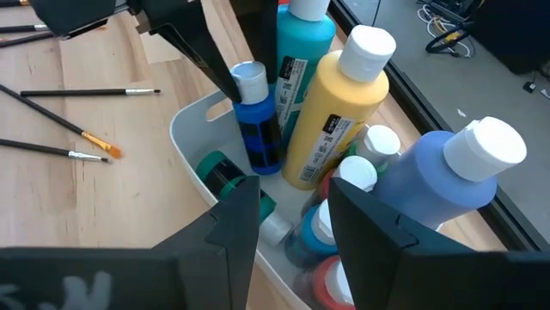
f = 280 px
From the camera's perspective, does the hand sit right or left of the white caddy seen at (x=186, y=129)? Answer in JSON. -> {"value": "right"}
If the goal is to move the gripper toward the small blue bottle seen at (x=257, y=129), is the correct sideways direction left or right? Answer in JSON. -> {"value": "left"}
